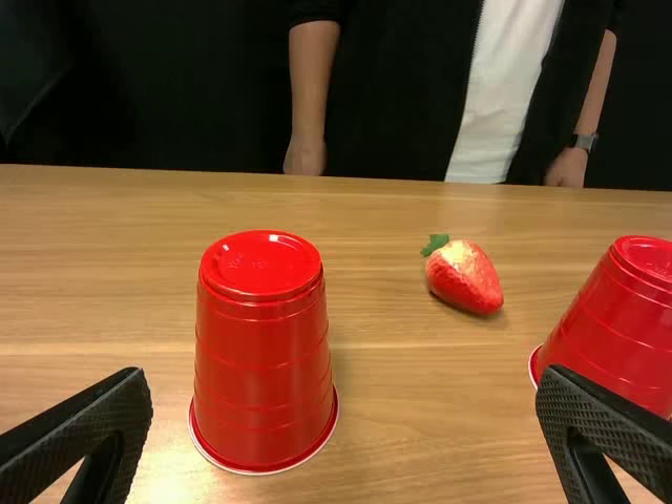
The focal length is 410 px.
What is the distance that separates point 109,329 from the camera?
12.34 inches

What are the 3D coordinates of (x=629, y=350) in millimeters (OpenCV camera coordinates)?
(168, 58, 235)

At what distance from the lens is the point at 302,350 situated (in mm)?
215

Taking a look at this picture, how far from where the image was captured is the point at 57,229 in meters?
0.430

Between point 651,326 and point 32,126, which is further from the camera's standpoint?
point 32,126

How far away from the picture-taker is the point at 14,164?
0.561 meters

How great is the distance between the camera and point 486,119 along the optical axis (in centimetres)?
63.4

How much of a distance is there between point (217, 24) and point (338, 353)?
0.543 metres

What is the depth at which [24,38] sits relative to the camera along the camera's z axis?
0.544 m

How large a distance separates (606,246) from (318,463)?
456 mm

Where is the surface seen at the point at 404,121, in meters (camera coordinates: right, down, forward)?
(0.100, -0.197, 0.627)

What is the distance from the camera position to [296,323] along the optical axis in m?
0.207

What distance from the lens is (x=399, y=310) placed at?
364 millimetres

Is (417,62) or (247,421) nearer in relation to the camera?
(247,421)

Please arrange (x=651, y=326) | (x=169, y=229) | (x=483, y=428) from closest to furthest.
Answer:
(x=651, y=326) → (x=483, y=428) → (x=169, y=229)

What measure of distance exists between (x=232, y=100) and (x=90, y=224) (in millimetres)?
326

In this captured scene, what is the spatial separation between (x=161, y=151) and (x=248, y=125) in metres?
0.151

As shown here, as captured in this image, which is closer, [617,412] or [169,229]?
[617,412]

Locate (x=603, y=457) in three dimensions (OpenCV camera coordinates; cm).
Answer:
(4.2, 3.3, 6.5)

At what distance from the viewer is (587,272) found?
1.470ft

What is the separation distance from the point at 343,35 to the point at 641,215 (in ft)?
1.691

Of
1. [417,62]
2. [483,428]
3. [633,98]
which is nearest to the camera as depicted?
[483,428]

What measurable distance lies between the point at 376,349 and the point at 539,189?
0.475m
